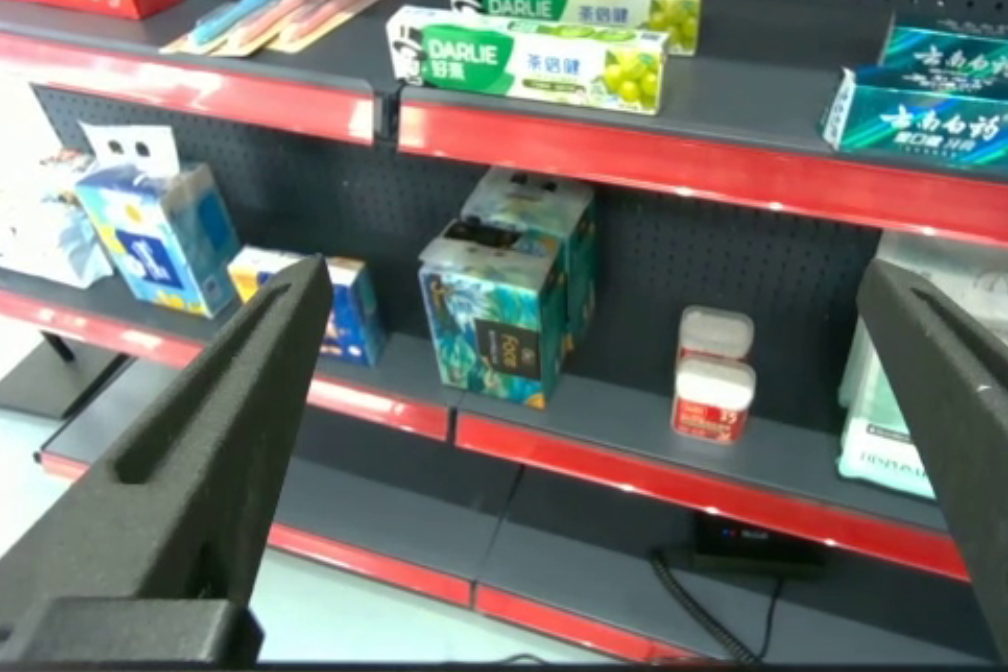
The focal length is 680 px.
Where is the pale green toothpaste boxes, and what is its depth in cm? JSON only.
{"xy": [531, 59], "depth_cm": 50.2}
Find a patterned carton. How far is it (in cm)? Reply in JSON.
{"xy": [506, 282], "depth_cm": 67.2}
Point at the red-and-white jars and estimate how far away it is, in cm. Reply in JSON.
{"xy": [710, 374], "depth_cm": 73.0}
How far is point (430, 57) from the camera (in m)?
0.53
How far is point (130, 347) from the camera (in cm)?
87.0
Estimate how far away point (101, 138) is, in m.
0.84
